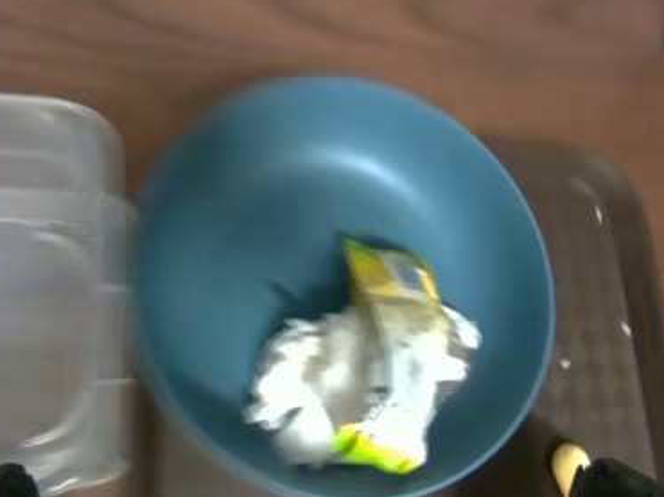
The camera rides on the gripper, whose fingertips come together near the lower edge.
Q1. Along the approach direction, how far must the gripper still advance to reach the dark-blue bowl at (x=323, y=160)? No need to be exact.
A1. Around 25cm.

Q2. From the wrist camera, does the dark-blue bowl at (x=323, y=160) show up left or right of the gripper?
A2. Right.

